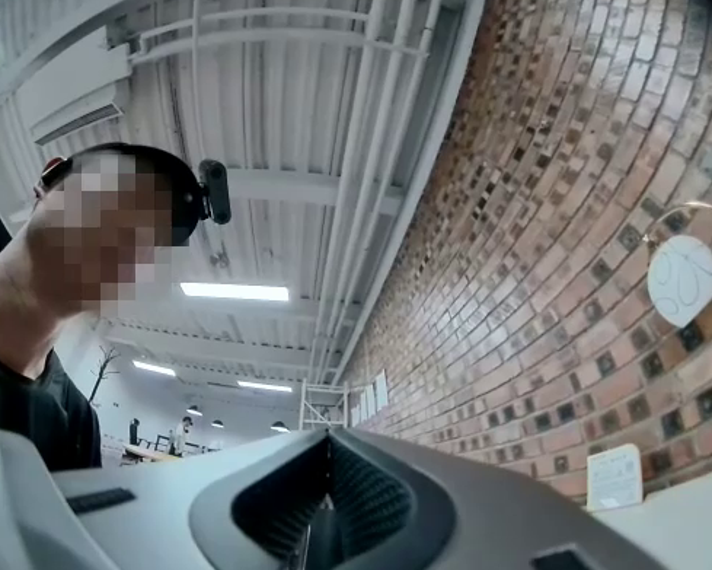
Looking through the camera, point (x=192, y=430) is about 3.47 metres away.
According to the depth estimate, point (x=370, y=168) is 1.45 metres from the camera.
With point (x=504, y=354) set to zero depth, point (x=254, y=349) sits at 3.25 metres.
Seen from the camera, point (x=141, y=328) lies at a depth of 3.43 metres.
